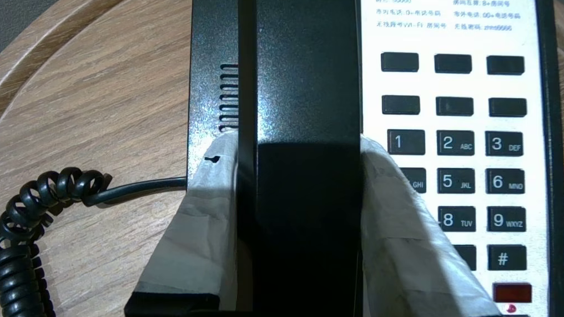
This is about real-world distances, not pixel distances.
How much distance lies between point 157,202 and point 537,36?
0.600 feet

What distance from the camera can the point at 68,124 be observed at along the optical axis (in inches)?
7.06

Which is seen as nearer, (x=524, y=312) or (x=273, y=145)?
(x=273, y=145)

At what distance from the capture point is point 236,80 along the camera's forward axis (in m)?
0.121

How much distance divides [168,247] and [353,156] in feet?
0.167

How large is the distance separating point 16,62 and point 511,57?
9.08 inches

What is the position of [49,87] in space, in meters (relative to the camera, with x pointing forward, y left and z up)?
(0.181, 0.122, 0.037)

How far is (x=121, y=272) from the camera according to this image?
169 mm

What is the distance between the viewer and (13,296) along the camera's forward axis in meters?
0.148

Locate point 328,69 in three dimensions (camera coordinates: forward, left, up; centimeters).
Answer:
(9.6, -1.2, 2.4)

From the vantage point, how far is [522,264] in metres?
0.147

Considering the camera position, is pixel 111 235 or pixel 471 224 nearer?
pixel 471 224

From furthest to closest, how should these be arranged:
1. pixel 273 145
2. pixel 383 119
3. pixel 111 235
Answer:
pixel 111 235, pixel 383 119, pixel 273 145

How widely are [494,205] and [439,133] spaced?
0.036 m

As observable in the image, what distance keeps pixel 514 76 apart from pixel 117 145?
0.183 metres

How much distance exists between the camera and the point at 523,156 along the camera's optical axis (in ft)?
0.491

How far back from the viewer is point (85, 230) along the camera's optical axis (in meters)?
0.169

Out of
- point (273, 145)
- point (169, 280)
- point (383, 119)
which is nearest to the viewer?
point (169, 280)

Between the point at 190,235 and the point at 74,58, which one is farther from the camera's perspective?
the point at 74,58

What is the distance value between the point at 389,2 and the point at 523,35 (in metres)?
0.057

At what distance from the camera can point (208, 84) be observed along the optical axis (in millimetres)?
121

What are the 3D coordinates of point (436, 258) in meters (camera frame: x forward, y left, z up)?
(0.068, -0.029, -0.019)

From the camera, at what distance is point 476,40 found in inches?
5.96
